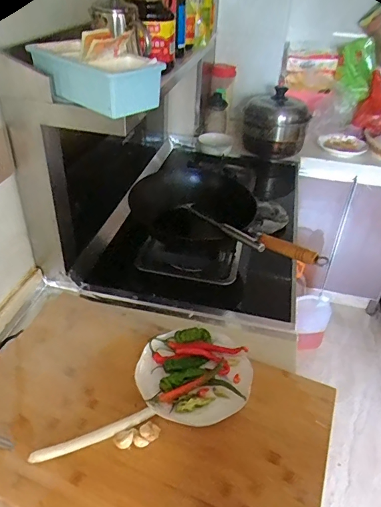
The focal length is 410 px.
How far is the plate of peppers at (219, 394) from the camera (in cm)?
73.9
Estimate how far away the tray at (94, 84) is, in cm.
70.2
